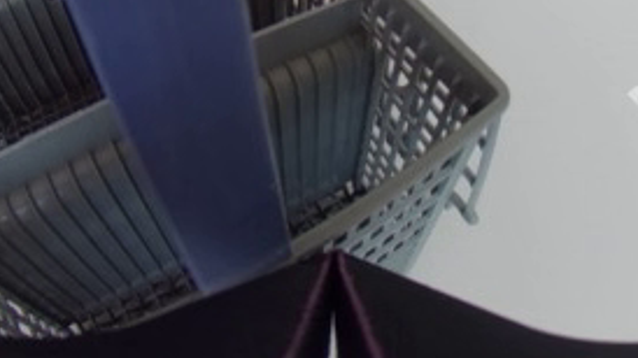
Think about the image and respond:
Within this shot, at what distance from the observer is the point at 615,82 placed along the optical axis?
0.281 meters

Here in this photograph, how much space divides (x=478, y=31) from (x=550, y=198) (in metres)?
0.115

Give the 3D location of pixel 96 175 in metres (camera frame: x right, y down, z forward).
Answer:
(-0.074, 0.000, 0.166)

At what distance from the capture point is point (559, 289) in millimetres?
218

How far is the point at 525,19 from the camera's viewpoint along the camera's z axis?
0.306 meters

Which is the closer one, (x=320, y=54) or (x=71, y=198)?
(x=71, y=198)

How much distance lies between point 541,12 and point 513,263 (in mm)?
179

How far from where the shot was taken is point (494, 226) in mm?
234

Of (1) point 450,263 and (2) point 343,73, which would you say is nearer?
(2) point 343,73

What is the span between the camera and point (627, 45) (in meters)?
0.298

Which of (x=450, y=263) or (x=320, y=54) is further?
(x=450, y=263)

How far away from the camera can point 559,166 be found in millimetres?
251

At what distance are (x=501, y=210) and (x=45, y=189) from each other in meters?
0.193

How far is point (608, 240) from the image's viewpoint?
0.753 feet

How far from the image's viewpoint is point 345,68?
0.650 ft

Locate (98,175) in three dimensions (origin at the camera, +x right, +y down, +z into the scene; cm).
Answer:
(-7.3, 0.0, 16.6)

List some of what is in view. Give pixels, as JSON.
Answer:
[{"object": "basket wall", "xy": [408, 175]}]

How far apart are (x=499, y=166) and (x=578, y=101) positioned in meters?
0.073
